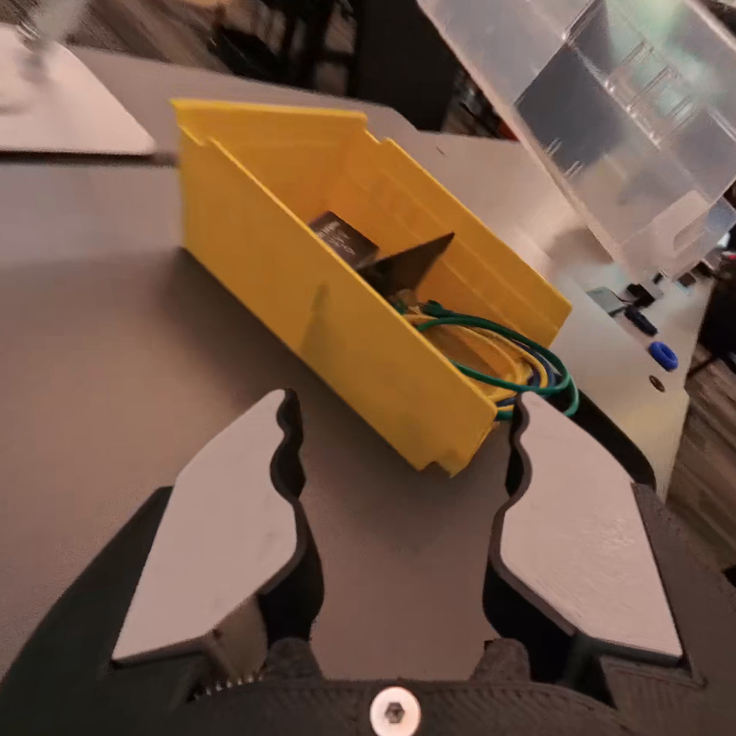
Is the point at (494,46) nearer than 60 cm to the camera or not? yes
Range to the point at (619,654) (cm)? 5.2 cm
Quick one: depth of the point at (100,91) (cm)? 45.6 cm
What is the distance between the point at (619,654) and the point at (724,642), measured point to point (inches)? 0.6 in
